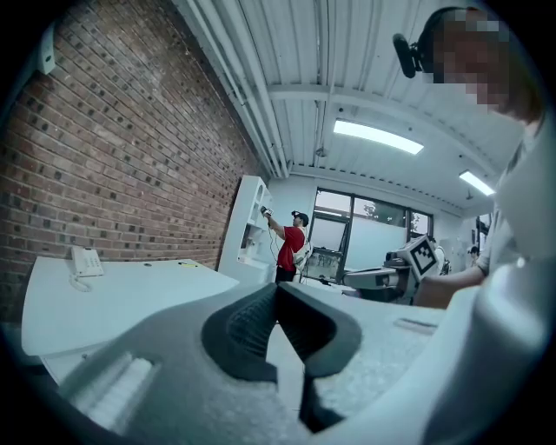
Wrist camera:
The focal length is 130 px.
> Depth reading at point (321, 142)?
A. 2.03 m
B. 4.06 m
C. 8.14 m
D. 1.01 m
A
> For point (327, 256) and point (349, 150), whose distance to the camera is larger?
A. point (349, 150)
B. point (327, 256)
B
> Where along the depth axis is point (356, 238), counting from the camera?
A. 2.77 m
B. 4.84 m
A
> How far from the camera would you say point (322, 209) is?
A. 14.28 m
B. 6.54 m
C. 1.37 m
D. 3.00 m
D
